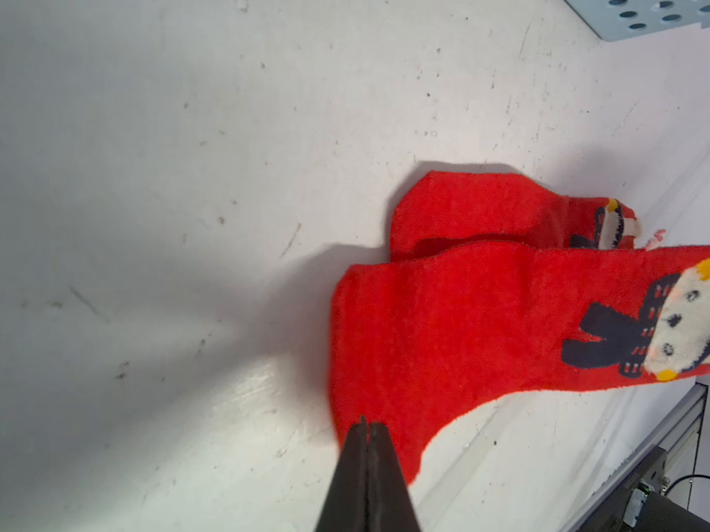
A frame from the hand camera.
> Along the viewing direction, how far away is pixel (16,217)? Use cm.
~8.1 cm
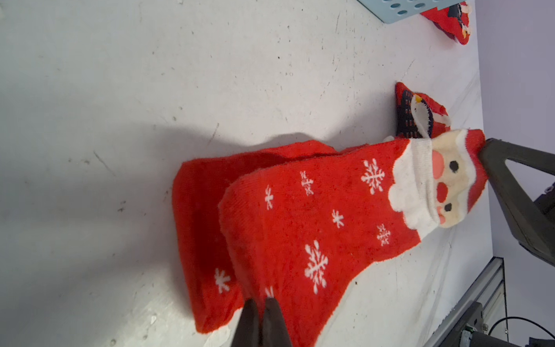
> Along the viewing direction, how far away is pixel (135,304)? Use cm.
~11.7 cm
